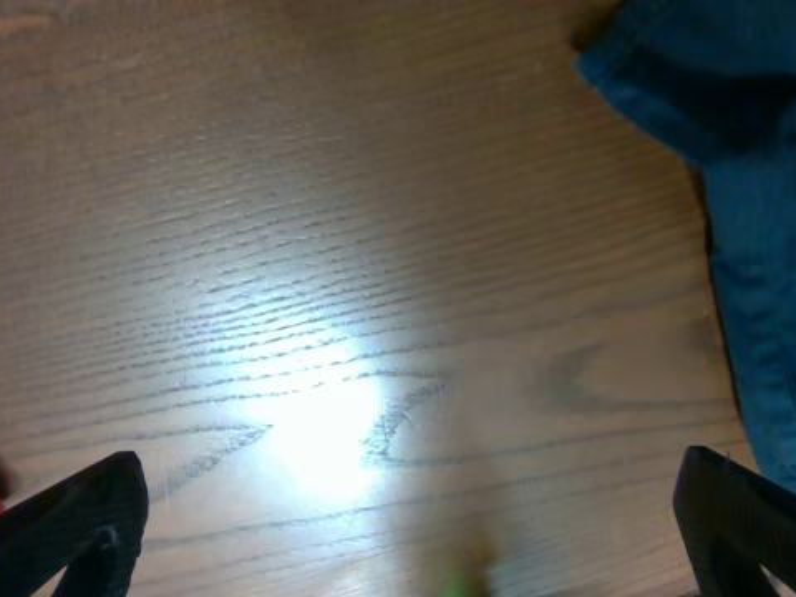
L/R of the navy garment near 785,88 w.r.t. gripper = Right.
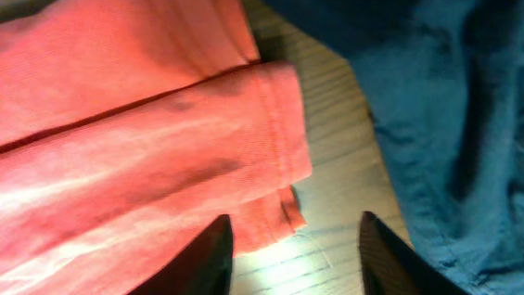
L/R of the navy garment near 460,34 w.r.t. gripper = Right.
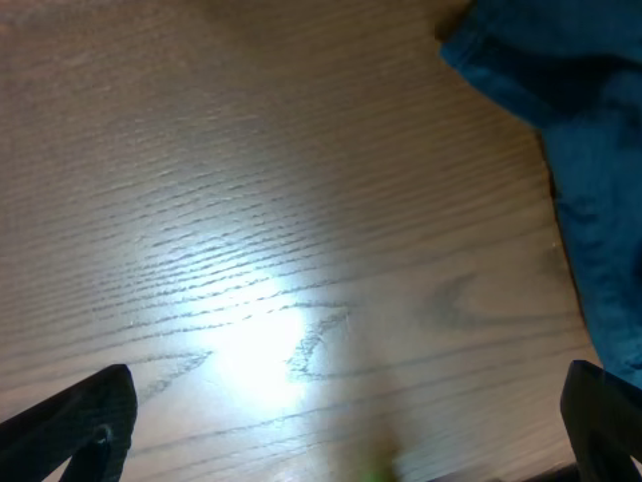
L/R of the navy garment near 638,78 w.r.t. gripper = Right.
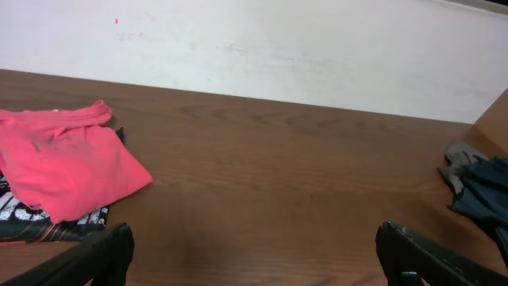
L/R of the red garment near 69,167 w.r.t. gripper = Left.
